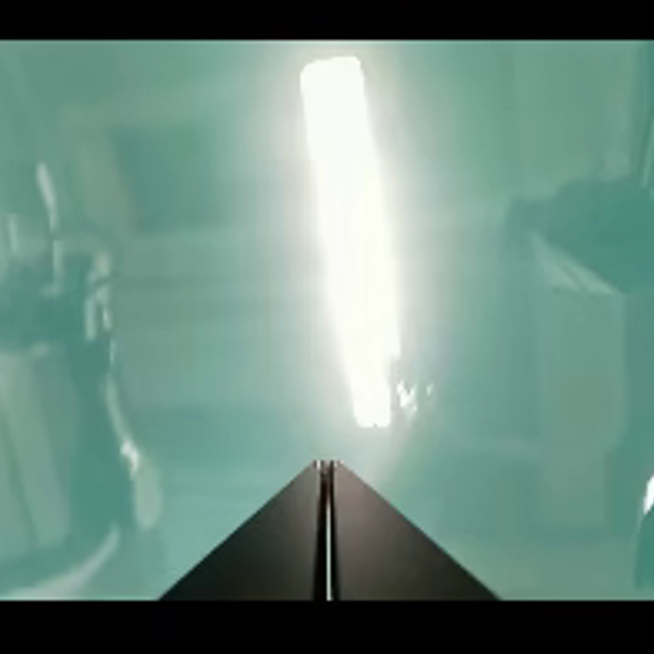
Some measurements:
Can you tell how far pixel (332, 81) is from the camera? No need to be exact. 285 mm
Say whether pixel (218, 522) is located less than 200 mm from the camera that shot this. No
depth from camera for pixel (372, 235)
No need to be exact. 297 mm
